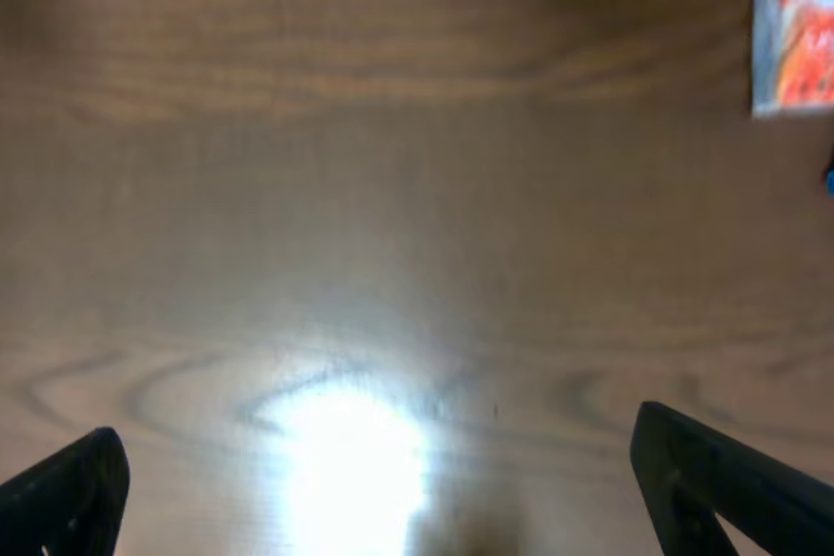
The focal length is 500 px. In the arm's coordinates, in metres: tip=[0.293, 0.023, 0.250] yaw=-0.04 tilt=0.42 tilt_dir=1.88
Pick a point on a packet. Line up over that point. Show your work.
Packet: pixel (806, 30)
Spot straight below the gripper: (422, 312)
Error right in the image ≈ 0.213 m
Error up in the image ≈ 0.167 m
Image right, in the arm's axes = (cos(yaw), sin(yaw)) = (cos(-0.04), sin(-0.04)) = (0.999, -0.040)
Image up, in the arm's axes = (-sin(yaw), cos(yaw)) = (0.040, 0.999)
Move = error right × image right + error up × image up = 0.213 × (0.999, -0.040) + 0.167 × (0.040, 0.999) = (0.219, 0.158) m
Goal = tip + move = (0.293, 0.023) + (0.219, 0.158) = (0.512, 0.181) m
Distance to move = √(0.219² + 0.158²) = 0.270 m
Lined up to begin with (within 0.02 m)? 0.270 ≥ 0.02, so no
